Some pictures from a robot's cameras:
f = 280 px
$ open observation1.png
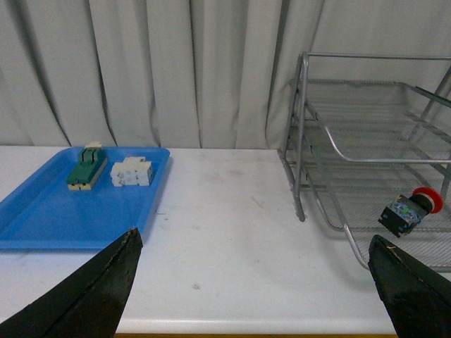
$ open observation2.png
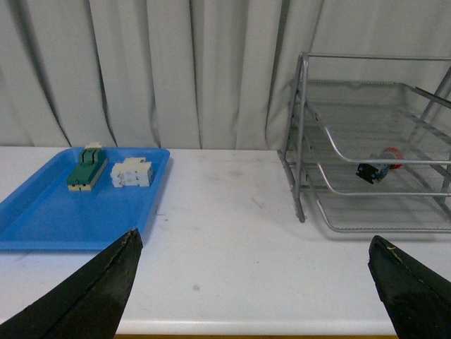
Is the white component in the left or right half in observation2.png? Left.
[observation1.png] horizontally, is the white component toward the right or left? Left.
